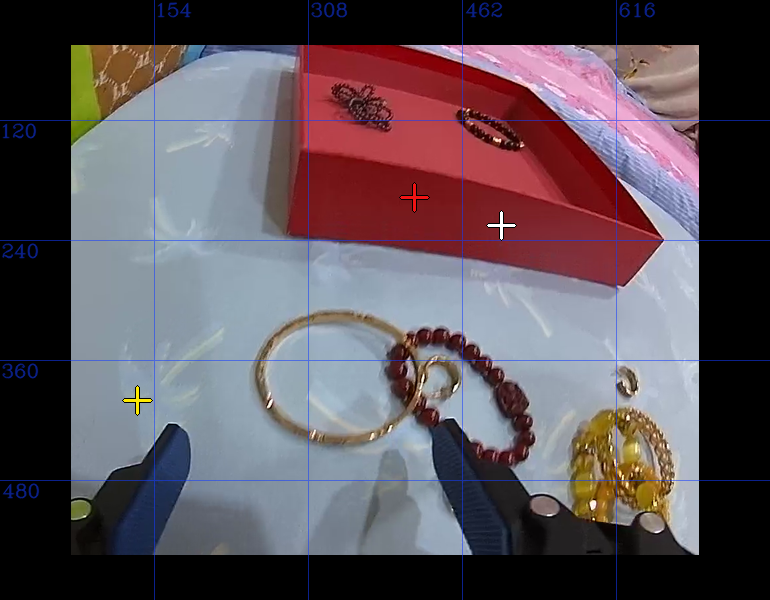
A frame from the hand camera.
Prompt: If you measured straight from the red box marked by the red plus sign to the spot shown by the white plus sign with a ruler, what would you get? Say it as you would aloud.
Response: Two inches.

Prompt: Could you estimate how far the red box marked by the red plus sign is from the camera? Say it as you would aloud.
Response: Seven inches.

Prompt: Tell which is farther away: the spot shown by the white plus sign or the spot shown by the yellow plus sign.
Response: The spot shown by the white plus sign.

